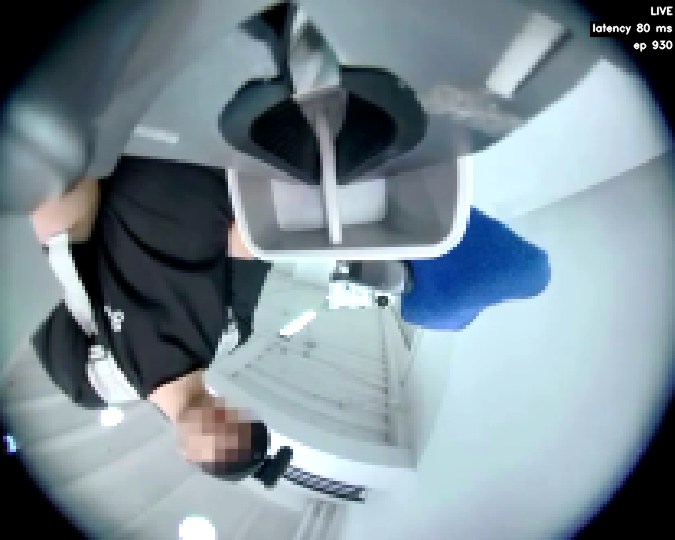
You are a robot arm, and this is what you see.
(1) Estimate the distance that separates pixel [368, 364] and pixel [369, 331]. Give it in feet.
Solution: approx. 3.8 feet
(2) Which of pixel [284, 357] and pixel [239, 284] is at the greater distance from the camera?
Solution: pixel [284, 357]
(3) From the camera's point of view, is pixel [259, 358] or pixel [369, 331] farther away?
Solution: pixel [369, 331]
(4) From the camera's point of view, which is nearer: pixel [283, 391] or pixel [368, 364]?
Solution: pixel [283, 391]
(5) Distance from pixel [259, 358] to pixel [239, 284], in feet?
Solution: approx. 7.0 feet
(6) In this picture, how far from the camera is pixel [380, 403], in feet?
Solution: approx. 4.7 feet
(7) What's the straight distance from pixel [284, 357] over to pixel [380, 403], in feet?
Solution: approx. 4.5 feet
